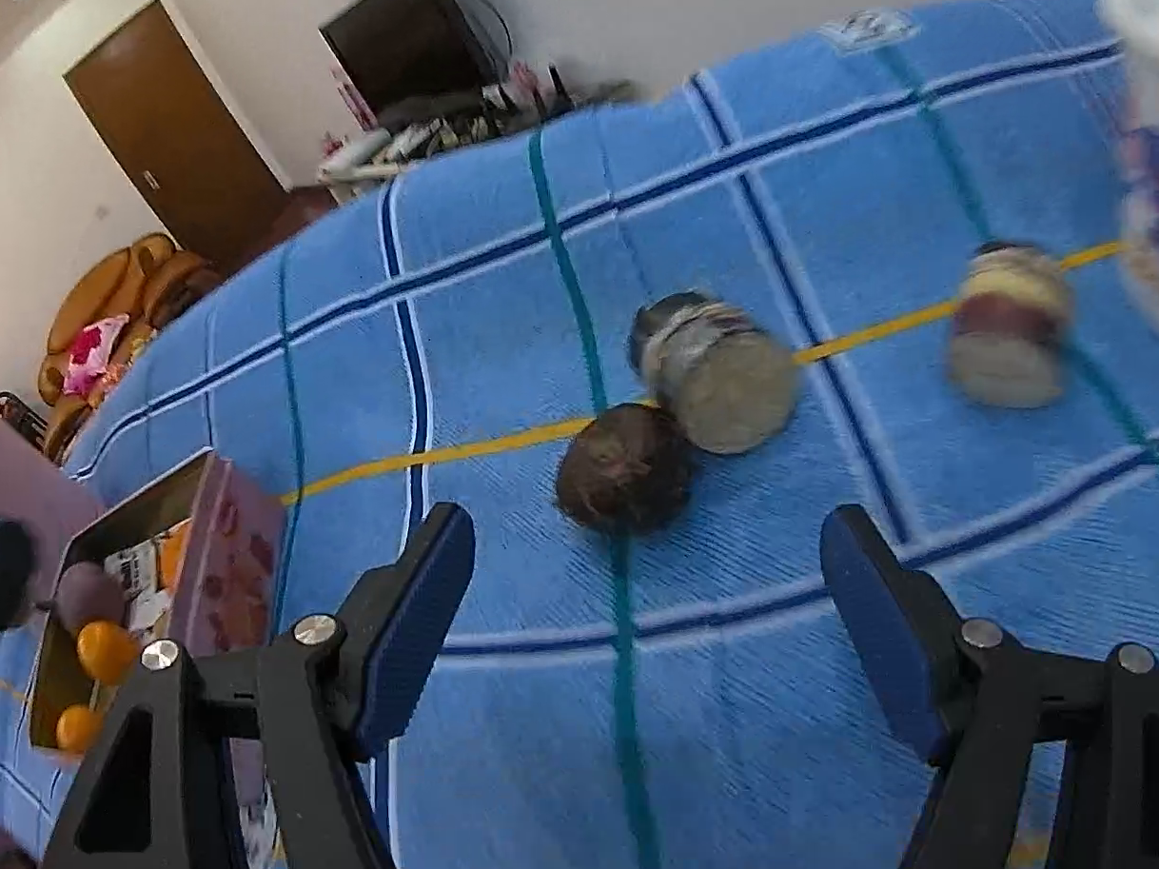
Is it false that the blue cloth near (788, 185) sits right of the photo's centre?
no

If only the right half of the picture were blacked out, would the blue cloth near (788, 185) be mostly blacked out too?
yes

